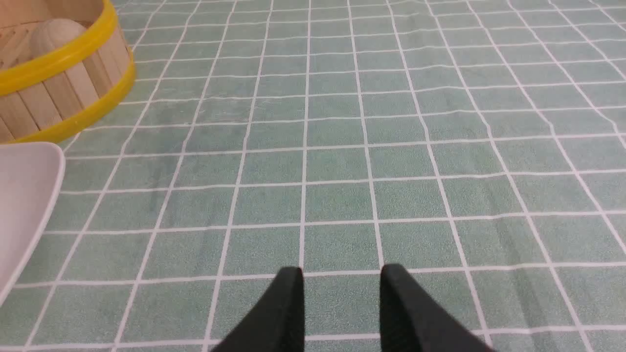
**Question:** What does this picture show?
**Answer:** A green surface with a grid of white lines, with a yellow-rimmed round container and part of a pale dish at the left, and two dark gripper fingers at the bottom.

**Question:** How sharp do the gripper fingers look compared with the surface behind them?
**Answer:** The gripper fingers look blurrier than the surface behind them.

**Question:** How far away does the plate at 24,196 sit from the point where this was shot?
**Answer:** roughly 307 mm

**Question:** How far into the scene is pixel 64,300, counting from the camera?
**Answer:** roughly 261 mm

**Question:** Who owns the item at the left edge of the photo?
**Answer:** Can't tell from the photo.

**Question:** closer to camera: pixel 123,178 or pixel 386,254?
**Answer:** pixel 386,254

